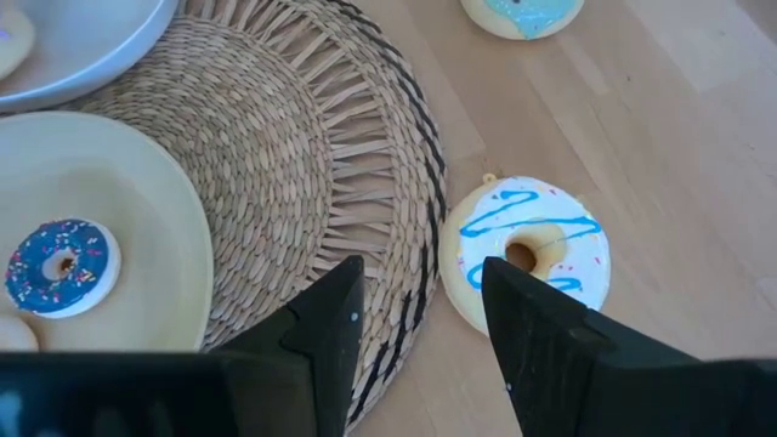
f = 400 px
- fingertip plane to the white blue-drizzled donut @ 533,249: 8 cm
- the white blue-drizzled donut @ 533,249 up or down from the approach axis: down
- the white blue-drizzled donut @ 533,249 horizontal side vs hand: right
